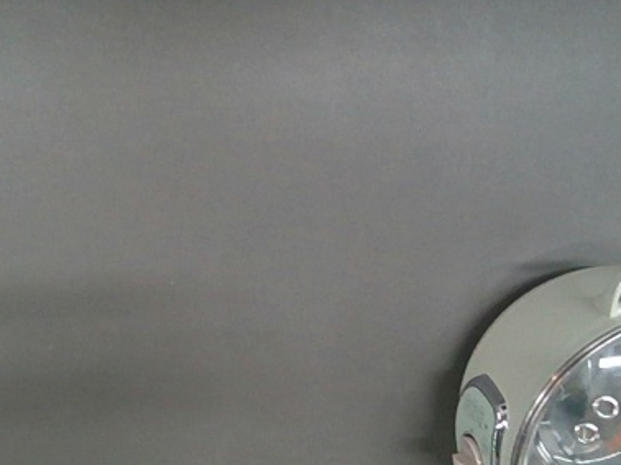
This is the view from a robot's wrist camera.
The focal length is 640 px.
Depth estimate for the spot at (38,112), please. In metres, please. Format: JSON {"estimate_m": 0.504}
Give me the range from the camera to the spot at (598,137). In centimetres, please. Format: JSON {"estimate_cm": 55.3}
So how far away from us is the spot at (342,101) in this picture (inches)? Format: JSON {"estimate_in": 20.7}
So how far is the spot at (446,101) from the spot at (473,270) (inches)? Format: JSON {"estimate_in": 5.7}
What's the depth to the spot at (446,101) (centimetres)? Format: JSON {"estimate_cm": 53.5}
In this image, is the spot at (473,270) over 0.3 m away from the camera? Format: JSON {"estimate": true}
